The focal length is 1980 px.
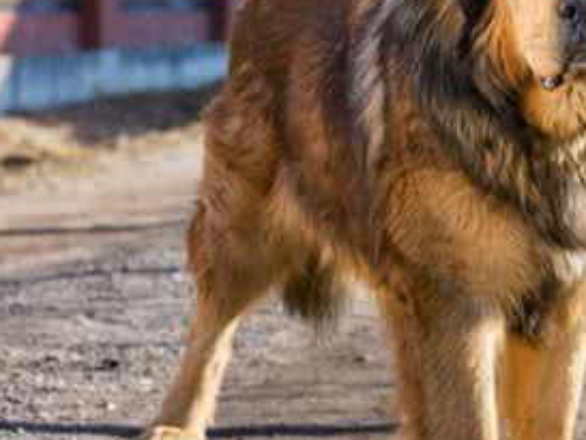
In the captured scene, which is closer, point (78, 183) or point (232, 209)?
point (232, 209)

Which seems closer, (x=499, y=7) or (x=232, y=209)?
(x=499, y=7)

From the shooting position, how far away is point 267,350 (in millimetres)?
8268

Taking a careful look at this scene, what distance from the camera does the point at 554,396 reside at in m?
5.47

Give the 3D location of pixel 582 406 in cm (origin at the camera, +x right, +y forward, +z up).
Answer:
(105, 717, -68)

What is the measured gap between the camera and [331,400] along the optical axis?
7.39 m

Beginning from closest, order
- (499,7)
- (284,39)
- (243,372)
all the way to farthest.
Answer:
(499,7) → (284,39) → (243,372)

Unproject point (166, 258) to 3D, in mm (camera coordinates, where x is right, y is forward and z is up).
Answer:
(-656, 10313, -200)

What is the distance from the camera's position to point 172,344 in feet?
26.8

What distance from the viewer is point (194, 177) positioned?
567 inches

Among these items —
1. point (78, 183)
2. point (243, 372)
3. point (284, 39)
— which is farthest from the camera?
point (78, 183)

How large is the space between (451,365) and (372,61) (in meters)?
0.92

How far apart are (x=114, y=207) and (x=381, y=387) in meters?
5.39

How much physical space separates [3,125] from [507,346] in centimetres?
1148

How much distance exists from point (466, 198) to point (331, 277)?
4.01ft

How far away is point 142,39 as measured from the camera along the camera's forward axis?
69.0 feet

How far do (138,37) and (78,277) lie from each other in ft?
37.2

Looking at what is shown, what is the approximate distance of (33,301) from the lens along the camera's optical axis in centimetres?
908

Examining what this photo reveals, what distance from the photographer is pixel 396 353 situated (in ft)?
17.4

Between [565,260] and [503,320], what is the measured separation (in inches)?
9.0

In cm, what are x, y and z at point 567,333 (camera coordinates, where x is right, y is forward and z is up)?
(75, 538, -31)

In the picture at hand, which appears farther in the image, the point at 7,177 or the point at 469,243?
the point at 7,177

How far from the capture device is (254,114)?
6218 millimetres
